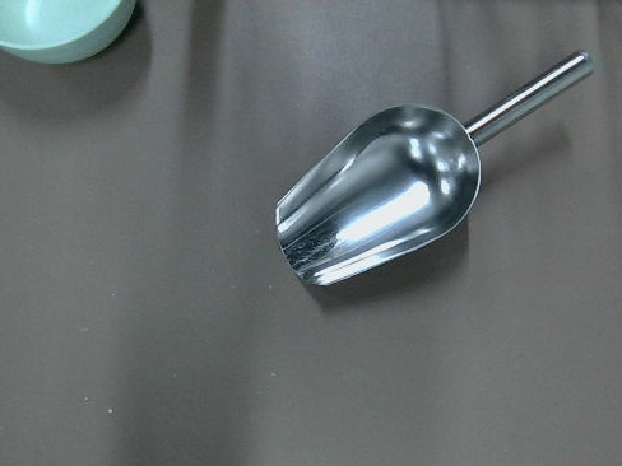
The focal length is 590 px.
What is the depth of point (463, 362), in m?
0.412
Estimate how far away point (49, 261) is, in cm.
43.5
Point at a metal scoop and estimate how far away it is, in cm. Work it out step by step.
Position in the image: (395, 185)
Opposite edges: (412, 106), (466, 214)
Apparent span = √((466 - 412)² + (214 - 106)²) = 121 px
True span ≈ 8.3 cm
Distance = focal length × true span / apparent span = 590 × 8.3 / 121 = 40.5 cm
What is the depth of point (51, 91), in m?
0.456
